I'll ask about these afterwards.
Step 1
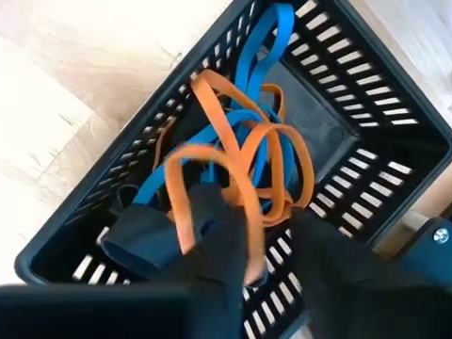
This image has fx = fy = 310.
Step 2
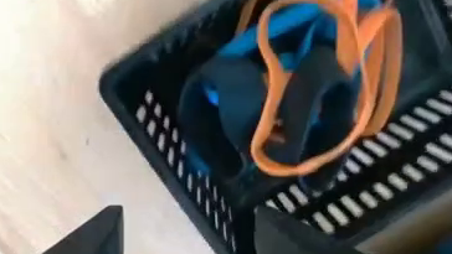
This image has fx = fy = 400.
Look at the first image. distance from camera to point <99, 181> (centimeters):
11.2
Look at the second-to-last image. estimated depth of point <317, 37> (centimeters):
14.0
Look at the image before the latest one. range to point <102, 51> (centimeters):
15.1
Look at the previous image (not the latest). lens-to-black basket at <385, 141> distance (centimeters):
15.7
